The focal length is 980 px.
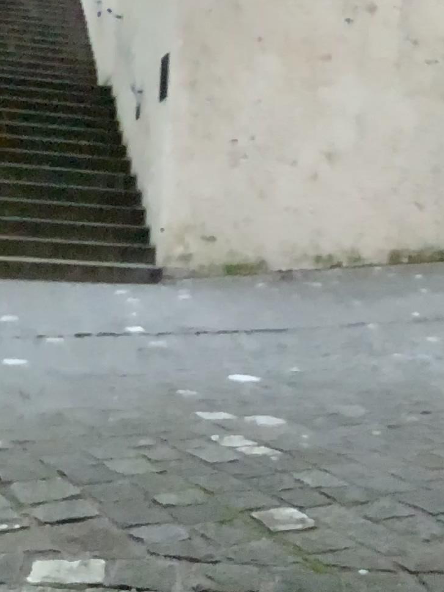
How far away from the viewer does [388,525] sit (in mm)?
1587

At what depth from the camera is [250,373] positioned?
10.1 ft

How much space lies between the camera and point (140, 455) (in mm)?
1888

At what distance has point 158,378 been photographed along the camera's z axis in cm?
288

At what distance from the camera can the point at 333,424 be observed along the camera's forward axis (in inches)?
92.7

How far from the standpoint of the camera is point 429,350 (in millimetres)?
3824

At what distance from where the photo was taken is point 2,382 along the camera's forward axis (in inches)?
103

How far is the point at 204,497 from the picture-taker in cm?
165

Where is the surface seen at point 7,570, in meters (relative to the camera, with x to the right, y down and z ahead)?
(-0.29, 0.37, 1.29)

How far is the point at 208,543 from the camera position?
1436 millimetres
